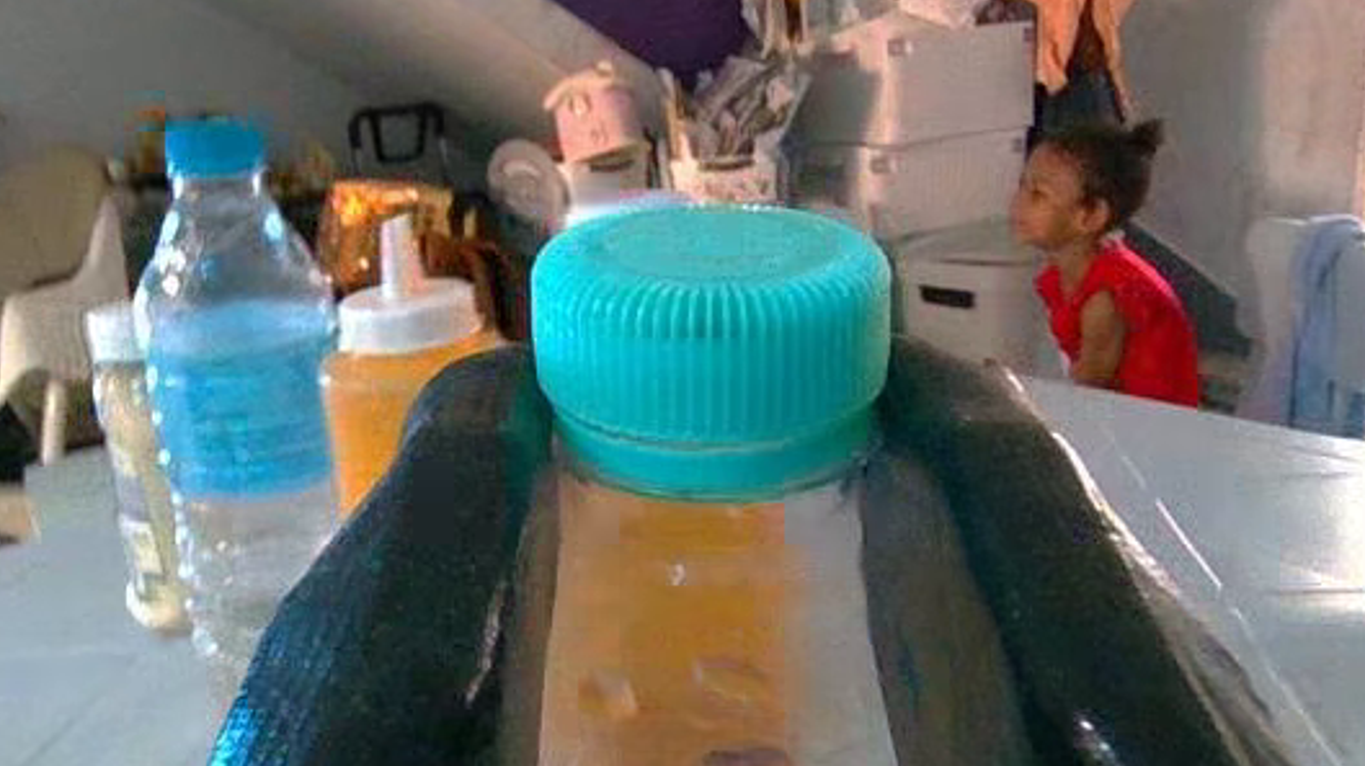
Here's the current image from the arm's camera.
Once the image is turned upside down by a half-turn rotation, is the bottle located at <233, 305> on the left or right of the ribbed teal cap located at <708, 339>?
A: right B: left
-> A
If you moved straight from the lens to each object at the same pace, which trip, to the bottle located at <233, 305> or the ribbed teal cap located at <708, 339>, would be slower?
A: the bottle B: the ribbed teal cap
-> A
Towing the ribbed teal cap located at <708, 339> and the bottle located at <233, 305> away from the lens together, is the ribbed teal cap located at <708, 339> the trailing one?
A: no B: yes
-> B
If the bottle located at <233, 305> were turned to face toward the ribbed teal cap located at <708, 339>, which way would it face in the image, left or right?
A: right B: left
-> A
